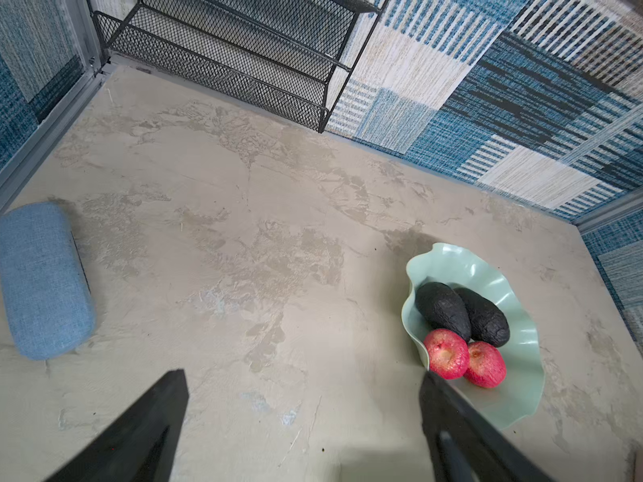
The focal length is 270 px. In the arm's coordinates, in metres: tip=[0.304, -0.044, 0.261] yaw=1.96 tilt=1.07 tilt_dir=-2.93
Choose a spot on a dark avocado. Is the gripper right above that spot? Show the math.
Dark avocado: at (441, 307)
Spot straight below the gripper: (226, 411)
Offset right in the image: about 0.279 m
Offset up in the image: about 0.120 m
Image right, in the arm's axes = (cos(yaw), sin(yaw)) = (cos(1.96), sin(1.96)) = (-0.379, 0.925)
Image up, in the arm's axes = (-sin(yaw), cos(yaw)) = (-0.925, -0.379)
Move = offset right * image right + offset up * image up = 0.279 * (-0.379, 0.925) + 0.120 * (-0.925, -0.379) = (-0.217, 0.213) m
Target = tip + move = (0.304, -0.044) + (-0.217, 0.213) = (0.087, 0.169) m
Distance to move = sqrt((-0.217)^2 + 0.213^2) = 0.304 m
Lined up (within 0.02 m)? 0.304 >= 0.02, so no
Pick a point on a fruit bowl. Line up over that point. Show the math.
Fruit bowl: at (449, 265)
Spot straight below the gripper: (226, 411)
Offset right in the image: about 0.320 m
Offset up in the image: about 0.188 m
Image right, in the arm's axes = (cos(yaw), sin(yaw)) = (cos(1.96), sin(1.96)) = (-0.379, 0.925)
Image up, in the arm's axes = (-sin(yaw), cos(yaw)) = (-0.925, -0.379)
Move = offset right * image right + offset up * image up = 0.320 * (-0.379, 0.925) + 0.188 * (-0.925, -0.379) = (-0.295, 0.225) m
Target = tip + move = (0.304, -0.044) + (-0.295, 0.225) = (0.009, 0.181) m
Distance to move = sqrt((-0.295)^2 + 0.225^2) = 0.371 m
Lined up to begin with (within 0.02 m)? 0.371 >= 0.02, so no
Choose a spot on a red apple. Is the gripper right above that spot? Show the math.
Red apple: at (446, 345)
Spot straight below the gripper: (226, 411)
Offset right in the image: about 0.269 m
Offset up in the image: about 0.069 m
Image right, in the arm's axes = (cos(yaw), sin(yaw)) = (cos(1.96), sin(1.96)) = (-0.379, 0.925)
Image up, in the arm's axes = (-sin(yaw), cos(yaw)) = (-0.925, -0.379)
Move = offset right * image right + offset up * image up = 0.269 * (-0.379, 0.925) + 0.069 * (-0.925, -0.379) = (-0.166, 0.223) m
Target = tip + move = (0.304, -0.044) + (-0.166, 0.223) = (0.138, 0.179) m
Distance to move = sqrt((-0.166)^2 + 0.223^2) = 0.278 m
Lined up (within 0.02 m)? 0.278 >= 0.02, so no
